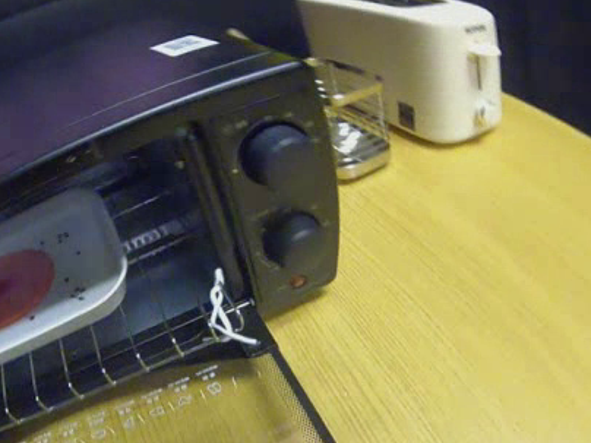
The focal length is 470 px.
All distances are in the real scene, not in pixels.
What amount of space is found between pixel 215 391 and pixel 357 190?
0.803 ft

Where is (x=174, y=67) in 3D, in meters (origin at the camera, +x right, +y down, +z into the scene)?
(-0.056, -0.096, 0.234)

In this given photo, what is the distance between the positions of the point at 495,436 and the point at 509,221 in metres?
0.224

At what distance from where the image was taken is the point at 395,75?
454 mm

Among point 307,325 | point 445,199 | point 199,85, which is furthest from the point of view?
point 445,199

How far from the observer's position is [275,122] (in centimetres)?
22.7

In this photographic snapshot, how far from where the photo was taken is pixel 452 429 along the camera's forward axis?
0.252m

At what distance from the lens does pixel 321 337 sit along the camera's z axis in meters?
0.310

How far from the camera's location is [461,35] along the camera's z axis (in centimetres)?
39.1

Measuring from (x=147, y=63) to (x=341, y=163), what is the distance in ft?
0.723

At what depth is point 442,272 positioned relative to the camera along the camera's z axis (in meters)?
0.354

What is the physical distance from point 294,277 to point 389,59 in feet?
0.967

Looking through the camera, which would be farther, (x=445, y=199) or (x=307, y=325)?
(x=445, y=199)

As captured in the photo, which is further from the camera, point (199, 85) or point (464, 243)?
point (464, 243)

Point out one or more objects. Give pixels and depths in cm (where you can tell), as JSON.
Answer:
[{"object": "black toaster oven", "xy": [69, 154], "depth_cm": 18.2}, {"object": "white pop-up toaster", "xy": [405, 59], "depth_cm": 43.0}, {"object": "wooden table", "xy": [536, 344], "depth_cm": 29.6}, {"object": "small glass container", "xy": [354, 120]}, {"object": "white tray", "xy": [27, 293]}]

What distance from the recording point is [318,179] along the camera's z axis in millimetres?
255

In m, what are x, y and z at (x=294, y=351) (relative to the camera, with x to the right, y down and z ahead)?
(0.002, 0.096, 0.300)

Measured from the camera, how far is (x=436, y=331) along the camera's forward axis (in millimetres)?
312
